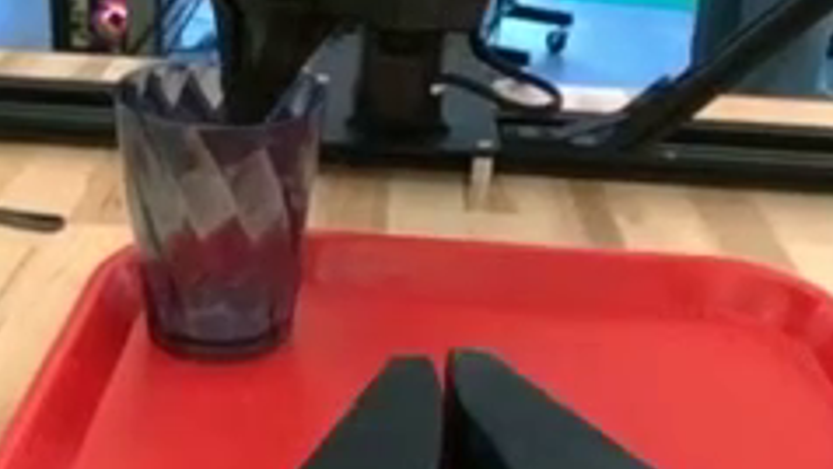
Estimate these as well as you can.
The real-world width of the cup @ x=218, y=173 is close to 7 centimetres.
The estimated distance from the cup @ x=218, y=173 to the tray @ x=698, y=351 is 24 centimetres.
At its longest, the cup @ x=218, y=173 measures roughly 11 centimetres.
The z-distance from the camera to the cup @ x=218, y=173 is 46 centimetres.
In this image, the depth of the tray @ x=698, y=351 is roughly 52 centimetres.
